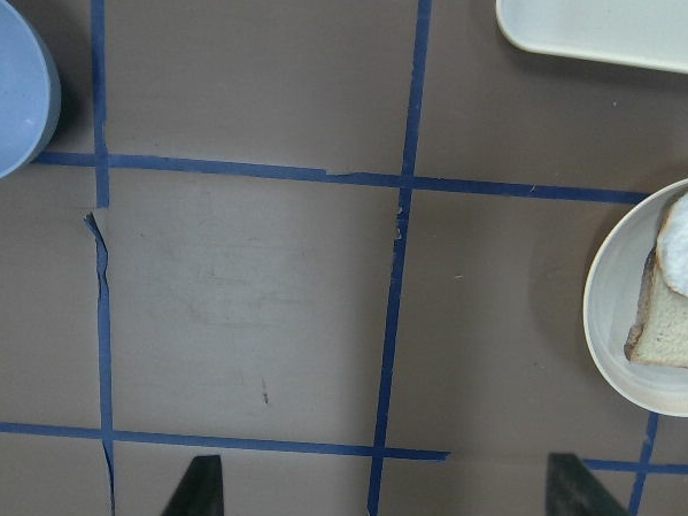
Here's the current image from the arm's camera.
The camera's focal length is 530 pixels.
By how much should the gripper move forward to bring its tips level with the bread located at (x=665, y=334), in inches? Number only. 10.6
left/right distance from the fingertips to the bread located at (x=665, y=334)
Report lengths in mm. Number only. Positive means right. 254
